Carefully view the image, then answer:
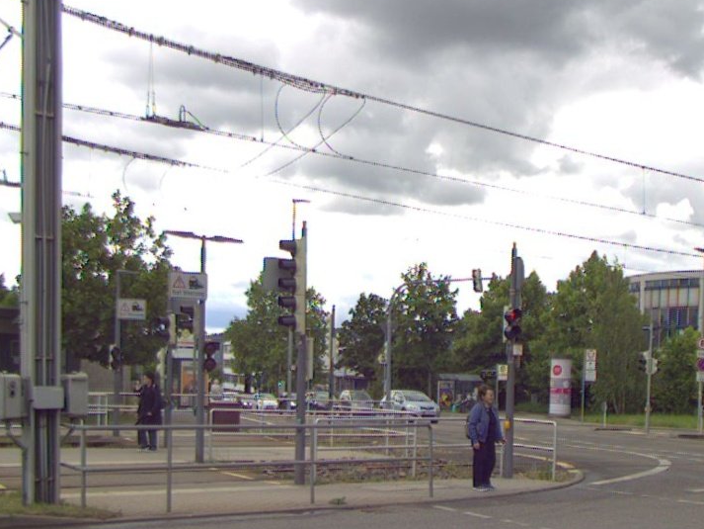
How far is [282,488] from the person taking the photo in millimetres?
12997

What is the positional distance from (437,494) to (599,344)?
2026 inches

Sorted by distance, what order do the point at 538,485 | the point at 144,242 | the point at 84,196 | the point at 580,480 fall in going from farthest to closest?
1. the point at 144,242
2. the point at 84,196
3. the point at 580,480
4. the point at 538,485

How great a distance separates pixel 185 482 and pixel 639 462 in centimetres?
1053

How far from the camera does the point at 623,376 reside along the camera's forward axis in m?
60.8

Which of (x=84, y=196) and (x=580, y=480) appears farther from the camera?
(x=84, y=196)

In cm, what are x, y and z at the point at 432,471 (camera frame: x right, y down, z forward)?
(140, 343, 1661)

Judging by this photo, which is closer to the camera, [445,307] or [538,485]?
[538,485]

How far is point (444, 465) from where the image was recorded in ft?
56.2

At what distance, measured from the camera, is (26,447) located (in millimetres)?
10908

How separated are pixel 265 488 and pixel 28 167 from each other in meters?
5.01

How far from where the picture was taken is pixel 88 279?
31.1 meters

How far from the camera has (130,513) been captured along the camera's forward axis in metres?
10.3

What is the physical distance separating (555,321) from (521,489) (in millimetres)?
62608

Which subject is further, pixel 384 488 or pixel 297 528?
pixel 384 488

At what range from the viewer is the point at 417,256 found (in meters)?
77.8

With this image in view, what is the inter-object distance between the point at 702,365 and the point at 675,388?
44.0 feet

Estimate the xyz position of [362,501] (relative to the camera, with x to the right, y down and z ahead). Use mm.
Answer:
(138, 2870, 12006)

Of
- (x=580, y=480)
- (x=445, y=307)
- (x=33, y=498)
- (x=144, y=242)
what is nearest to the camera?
(x=33, y=498)

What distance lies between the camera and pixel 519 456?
20.6 m

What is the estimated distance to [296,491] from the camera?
12.4 meters

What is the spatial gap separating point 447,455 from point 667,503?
7.93 m

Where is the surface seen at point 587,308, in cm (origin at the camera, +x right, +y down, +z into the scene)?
(1515, 280, 6251)
